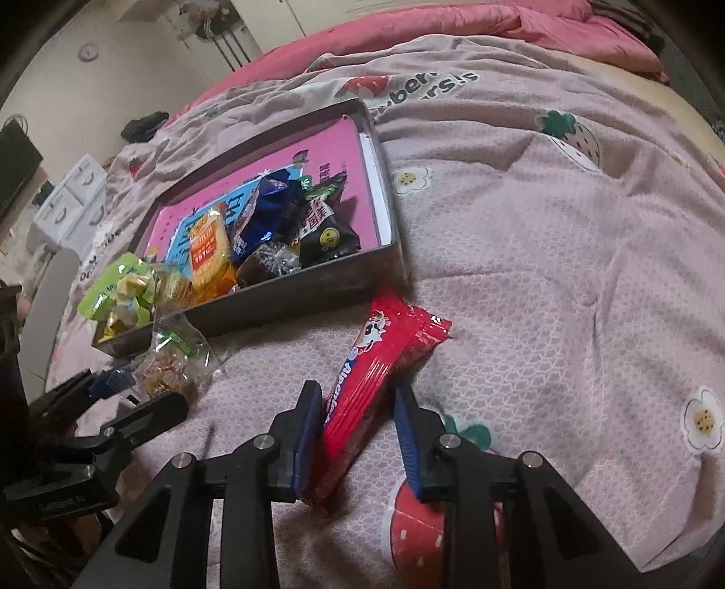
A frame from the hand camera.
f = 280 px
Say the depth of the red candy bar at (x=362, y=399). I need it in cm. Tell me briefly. The red candy bar at (x=362, y=399) sits about 10.2 cm away.
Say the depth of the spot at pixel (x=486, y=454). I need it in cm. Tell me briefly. The spot at pixel (x=486, y=454) sits about 7.2 cm away.
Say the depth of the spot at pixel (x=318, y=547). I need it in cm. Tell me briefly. The spot at pixel (x=318, y=547) sits about 8.7 cm away.
